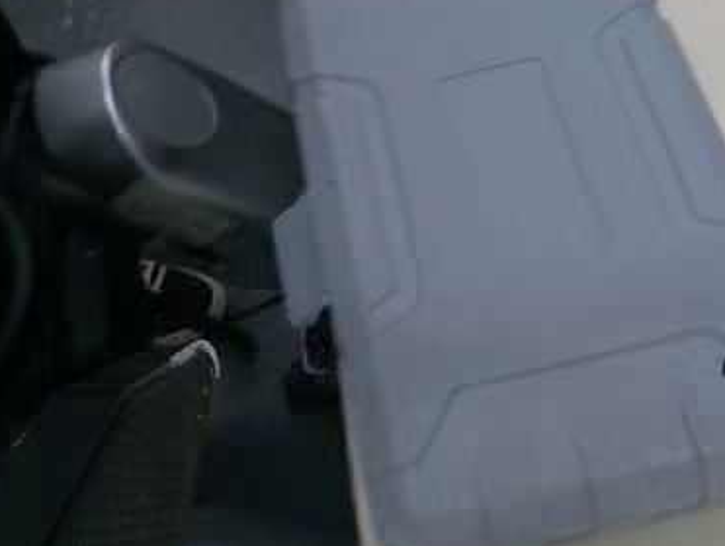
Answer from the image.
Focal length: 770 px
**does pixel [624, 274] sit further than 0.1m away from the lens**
yes

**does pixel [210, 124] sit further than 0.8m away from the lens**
no

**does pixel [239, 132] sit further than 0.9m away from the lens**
no

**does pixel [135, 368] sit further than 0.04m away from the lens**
yes

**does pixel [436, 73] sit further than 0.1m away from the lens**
yes

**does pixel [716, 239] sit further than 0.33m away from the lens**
no

